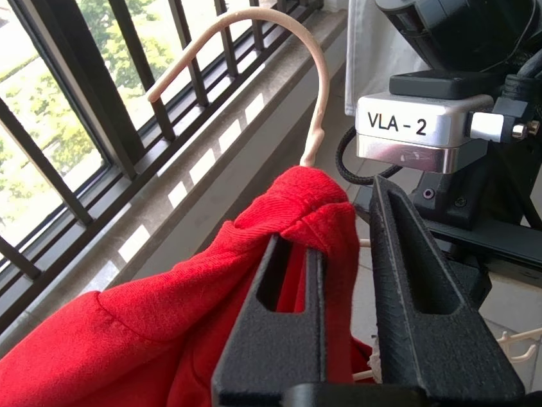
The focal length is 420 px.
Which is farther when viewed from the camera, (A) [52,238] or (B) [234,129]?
(B) [234,129]

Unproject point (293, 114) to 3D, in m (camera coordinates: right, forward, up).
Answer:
(0.072, 1.283, 0.271)

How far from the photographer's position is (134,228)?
92.8 centimetres

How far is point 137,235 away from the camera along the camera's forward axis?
3.012 ft

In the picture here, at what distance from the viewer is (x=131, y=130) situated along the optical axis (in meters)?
0.899

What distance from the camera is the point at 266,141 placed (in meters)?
1.196

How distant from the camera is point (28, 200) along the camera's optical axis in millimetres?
794

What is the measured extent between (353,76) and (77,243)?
0.612 metres

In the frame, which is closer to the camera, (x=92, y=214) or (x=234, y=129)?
(x=92, y=214)

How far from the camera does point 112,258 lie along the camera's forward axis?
0.884m

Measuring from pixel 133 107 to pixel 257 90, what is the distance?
1.208 feet

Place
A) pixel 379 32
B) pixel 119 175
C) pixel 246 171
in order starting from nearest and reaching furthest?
pixel 379 32 → pixel 119 175 → pixel 246 171

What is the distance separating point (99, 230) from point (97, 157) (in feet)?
0.540

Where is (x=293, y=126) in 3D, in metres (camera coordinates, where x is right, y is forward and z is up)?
(0.070, 1.290, 0.237)

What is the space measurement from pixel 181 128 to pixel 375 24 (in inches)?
19.15

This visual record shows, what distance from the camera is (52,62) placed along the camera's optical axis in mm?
759

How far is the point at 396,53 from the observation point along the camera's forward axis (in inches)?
28.94

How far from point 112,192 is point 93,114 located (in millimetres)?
177

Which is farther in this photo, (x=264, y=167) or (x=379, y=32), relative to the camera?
(x=264, y=167)

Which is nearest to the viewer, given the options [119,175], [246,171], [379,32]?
[379,32]

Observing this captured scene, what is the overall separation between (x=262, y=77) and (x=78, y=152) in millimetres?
534

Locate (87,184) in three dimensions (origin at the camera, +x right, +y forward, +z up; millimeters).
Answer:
(-381, 907, 39)

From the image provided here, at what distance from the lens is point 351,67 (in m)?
0.773
